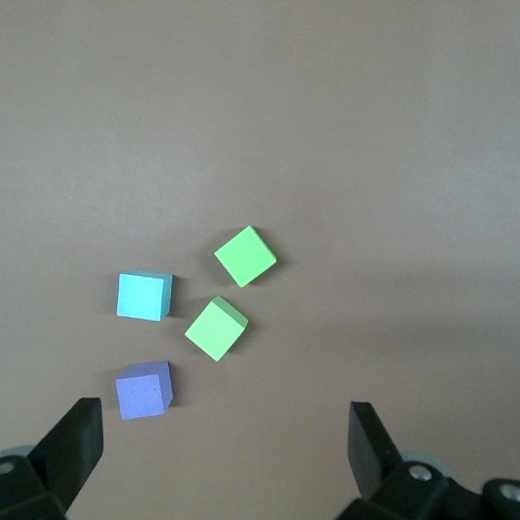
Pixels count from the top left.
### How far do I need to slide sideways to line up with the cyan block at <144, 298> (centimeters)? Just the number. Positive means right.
-13.7

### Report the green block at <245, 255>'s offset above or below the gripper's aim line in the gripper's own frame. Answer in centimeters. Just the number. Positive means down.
-4.0

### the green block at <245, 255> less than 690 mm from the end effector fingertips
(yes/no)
yes

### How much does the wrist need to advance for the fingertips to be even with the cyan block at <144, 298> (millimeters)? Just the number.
406

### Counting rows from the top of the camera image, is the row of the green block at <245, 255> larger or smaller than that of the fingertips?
smaller

